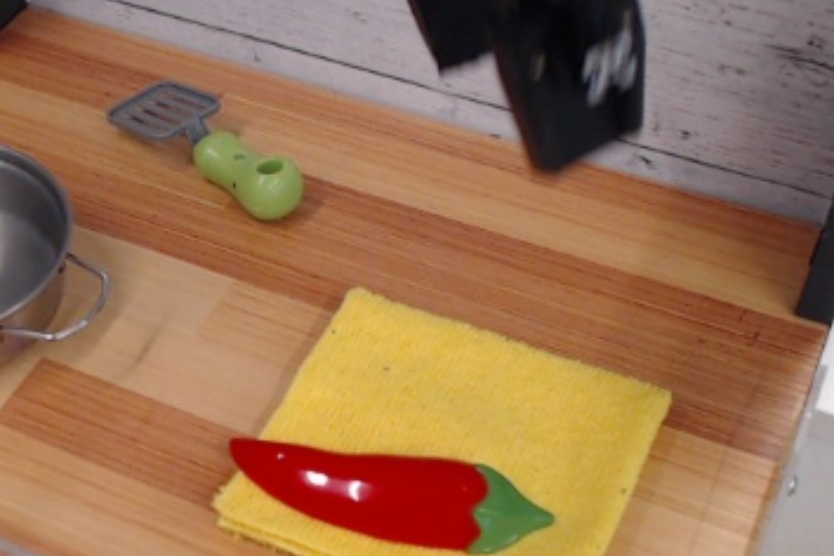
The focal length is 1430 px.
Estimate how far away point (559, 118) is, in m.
0.318
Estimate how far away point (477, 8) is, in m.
0.361
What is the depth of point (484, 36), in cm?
36.7
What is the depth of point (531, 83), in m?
0.297
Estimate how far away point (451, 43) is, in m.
0.365
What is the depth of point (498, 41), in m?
0.297
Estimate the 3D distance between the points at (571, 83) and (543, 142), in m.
0.017
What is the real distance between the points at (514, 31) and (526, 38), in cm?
0.3
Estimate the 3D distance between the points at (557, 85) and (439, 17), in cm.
6.7
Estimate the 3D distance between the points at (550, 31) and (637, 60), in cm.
2.4
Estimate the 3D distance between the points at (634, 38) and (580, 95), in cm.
2.1
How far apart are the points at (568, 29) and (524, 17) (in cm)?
0.9
